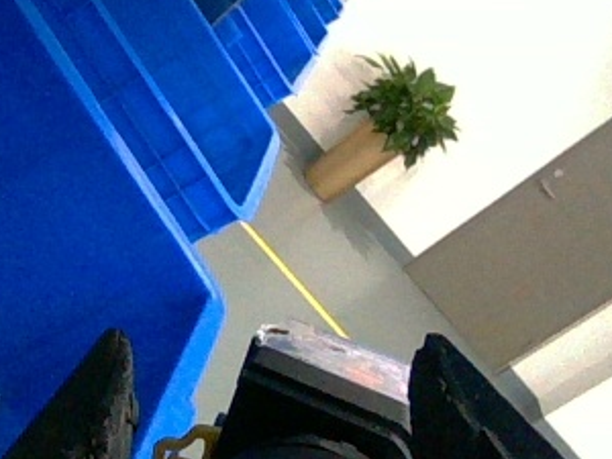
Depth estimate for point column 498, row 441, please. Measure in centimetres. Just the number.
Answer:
8.1
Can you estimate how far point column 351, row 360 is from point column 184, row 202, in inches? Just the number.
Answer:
21.1
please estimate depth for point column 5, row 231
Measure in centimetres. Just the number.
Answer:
48.7
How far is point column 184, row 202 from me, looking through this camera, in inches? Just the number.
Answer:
25.6
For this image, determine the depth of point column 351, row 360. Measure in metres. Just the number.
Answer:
0.126
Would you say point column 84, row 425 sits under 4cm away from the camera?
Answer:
no
